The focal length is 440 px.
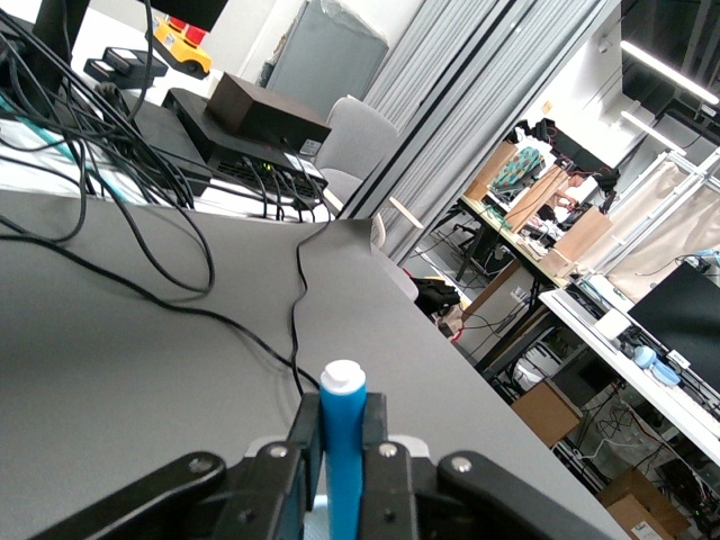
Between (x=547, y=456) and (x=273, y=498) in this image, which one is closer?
(x=273, y=498)

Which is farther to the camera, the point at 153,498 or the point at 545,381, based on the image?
the point at 545,381

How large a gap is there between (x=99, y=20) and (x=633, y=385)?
1.995 meters

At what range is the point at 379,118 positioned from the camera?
168.0cm

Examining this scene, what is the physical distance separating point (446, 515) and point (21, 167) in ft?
1.601

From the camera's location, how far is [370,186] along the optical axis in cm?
77.8

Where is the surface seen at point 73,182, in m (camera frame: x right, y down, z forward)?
(-0.295, -0.091, 0.439)

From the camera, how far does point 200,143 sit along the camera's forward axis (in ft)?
2.131

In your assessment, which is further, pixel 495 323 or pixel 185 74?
pixel 495 323

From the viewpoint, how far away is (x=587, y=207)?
2497 mm

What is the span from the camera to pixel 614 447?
2.756m

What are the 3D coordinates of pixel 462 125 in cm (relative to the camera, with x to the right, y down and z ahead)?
(46.1, -67.5, 200.5)

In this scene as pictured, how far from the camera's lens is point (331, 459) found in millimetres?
153

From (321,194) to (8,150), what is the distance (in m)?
0.477

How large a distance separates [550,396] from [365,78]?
212.2cm

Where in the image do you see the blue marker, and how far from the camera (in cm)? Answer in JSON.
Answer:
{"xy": [341, 439], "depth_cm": 14.9}

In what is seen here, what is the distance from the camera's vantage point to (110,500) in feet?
0.321

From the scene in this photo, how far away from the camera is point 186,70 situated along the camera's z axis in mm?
1018
